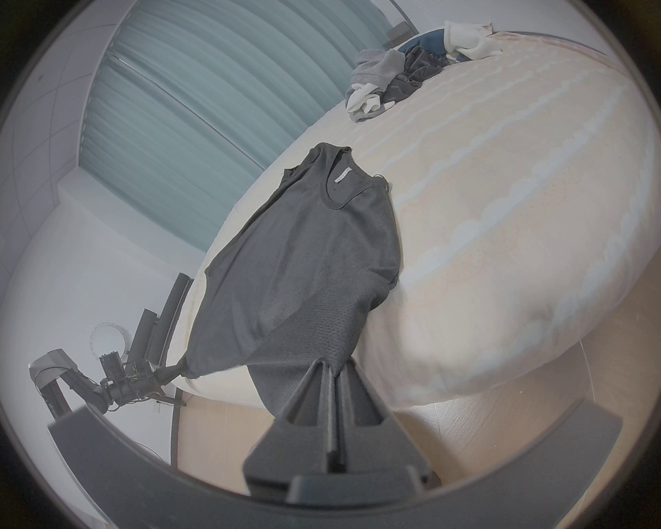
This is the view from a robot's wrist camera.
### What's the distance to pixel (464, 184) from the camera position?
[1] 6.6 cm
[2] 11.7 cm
[2] 11.7 cm

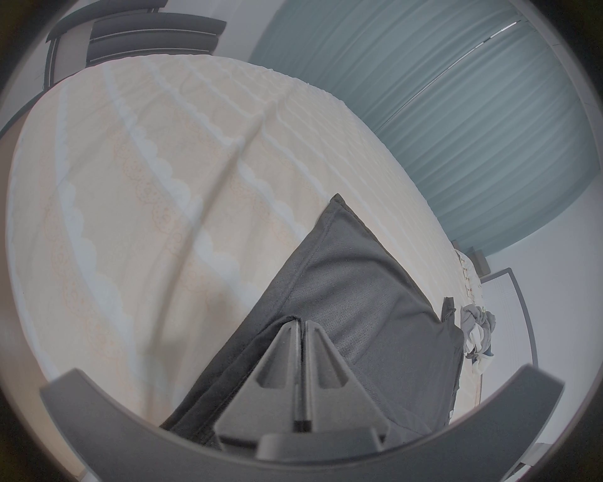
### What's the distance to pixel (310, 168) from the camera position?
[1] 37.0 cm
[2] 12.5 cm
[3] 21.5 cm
[3] 21.5 cm

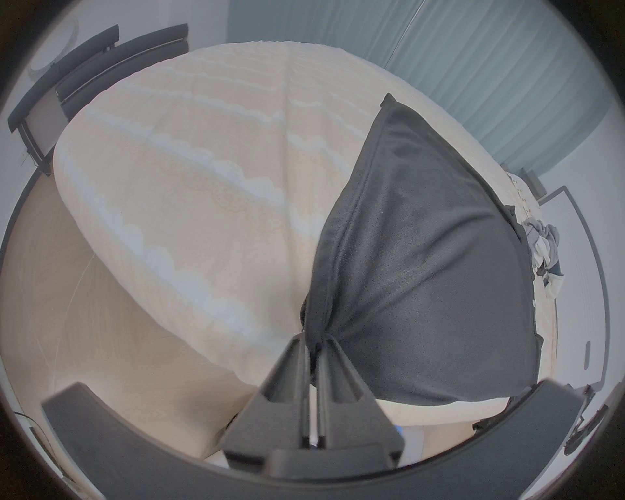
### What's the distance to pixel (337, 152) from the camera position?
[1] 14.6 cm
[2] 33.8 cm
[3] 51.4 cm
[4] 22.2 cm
[1] 14.6 cm

